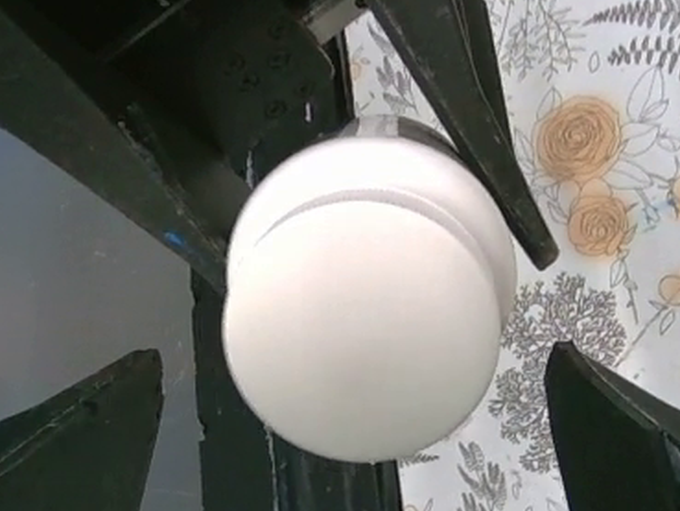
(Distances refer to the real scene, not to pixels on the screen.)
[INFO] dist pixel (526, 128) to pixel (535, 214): 0.201 m
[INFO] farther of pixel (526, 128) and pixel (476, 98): pixel (526, 128)
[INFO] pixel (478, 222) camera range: 0.111 m
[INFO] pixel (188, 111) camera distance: 0.186 m
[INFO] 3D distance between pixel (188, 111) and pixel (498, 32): 0.218 m
